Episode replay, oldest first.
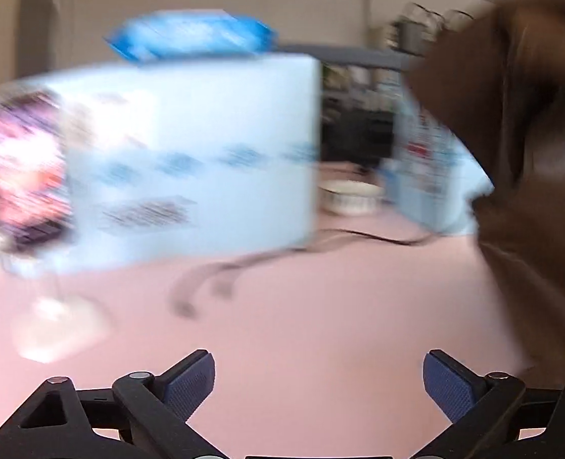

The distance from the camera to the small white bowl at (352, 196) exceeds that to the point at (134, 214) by 16.5 cm.
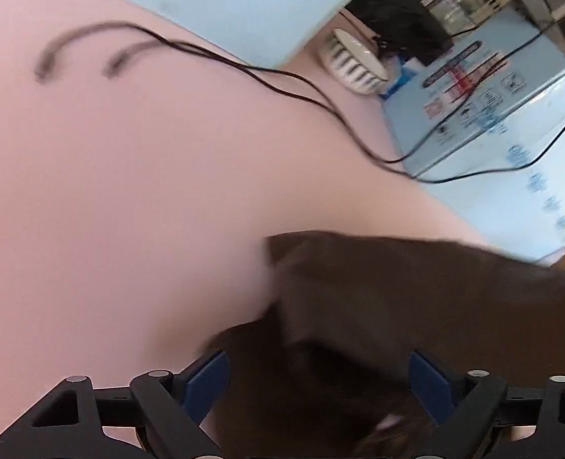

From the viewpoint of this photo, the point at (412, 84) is 51.6 cm away.
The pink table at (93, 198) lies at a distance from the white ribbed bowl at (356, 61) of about 38.7 cm.
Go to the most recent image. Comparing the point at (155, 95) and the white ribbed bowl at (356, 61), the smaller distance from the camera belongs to the point at (155, 95).
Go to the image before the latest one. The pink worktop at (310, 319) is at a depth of 37.7 cm.
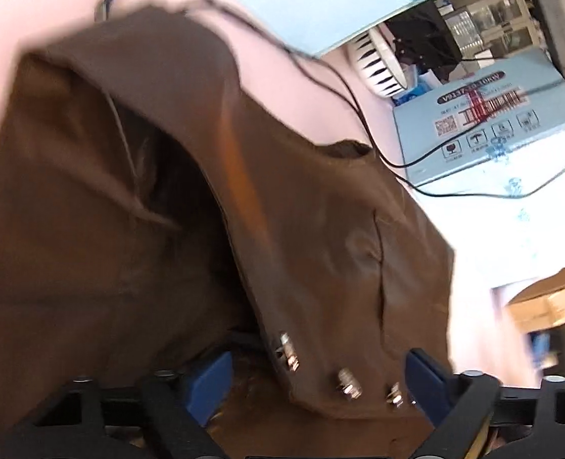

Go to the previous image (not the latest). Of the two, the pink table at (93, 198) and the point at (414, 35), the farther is the point at (414, 35).
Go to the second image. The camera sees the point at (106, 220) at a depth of 17.8 cm.
